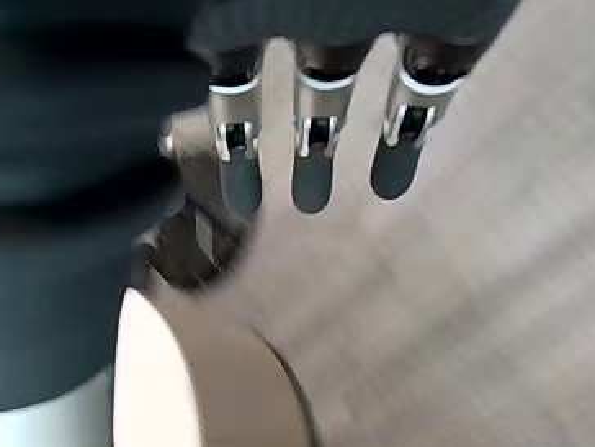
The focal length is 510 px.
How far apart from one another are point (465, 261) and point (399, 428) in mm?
260

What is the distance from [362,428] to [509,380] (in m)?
0.219

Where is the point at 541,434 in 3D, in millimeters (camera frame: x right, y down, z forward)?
(295, 259, 655)

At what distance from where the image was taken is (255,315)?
1.010 metres

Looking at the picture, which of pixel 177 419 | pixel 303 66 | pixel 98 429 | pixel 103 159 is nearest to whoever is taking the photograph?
pixel 103 159

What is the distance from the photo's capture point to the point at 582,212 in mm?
741

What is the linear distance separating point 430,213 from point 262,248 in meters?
0.345

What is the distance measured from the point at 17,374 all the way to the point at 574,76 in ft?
2.931

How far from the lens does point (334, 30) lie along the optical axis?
0.258ft

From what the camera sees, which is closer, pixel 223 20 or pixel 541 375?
pixel 223 20

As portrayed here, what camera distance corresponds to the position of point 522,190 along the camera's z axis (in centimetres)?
79.9

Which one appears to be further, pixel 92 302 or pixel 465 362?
pixel 465 362

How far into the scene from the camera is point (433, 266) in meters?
0.829

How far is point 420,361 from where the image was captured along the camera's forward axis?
0.779m

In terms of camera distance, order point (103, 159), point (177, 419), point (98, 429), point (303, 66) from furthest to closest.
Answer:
point (177, 419)
point (303, 66)
point (98, 429)
point (103, 159)

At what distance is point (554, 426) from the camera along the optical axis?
65.3cm

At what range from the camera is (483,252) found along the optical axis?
793mm

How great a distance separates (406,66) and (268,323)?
872mm

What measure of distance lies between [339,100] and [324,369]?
0.761 m

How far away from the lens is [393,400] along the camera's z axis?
779 mm

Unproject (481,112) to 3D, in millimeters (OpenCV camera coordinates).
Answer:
(272, -160, 888)

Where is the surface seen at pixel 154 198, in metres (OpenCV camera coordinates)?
(-0.017, -0.003, 0.060)

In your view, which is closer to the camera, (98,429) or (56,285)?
(56,285)
